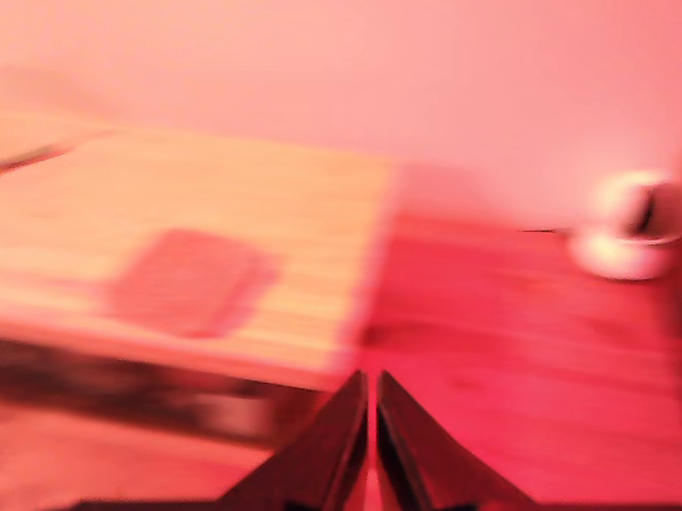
**Question:** What's the z-distance of the coaster @ 193,281 from the camera? [inches]
**Answer:** 17.4 inches

**Question:** Find how much deeper the shelf @ 292,217 is than pixel 334,370 in this image. [inches]
**Answer:** 5.1 inches

**Question:** How much farther from the viewer is pixel 355,348 than pixel 211,434? [inches]
**Answer:** 3.0 inches

**Question:** Is the camera closer to pixel 130,330 than to pixel 545,365? (yes/no)
**Answer:** Yes

**Question:** How far into the scene is pixel 244,216, counting from the camera? [inches]
**Answer:** 20.1 inches

**Question:** For the log: distance between the shelf @ 292,217 and pixel 130,330? [inches]
**Answer:** 6.8 inches

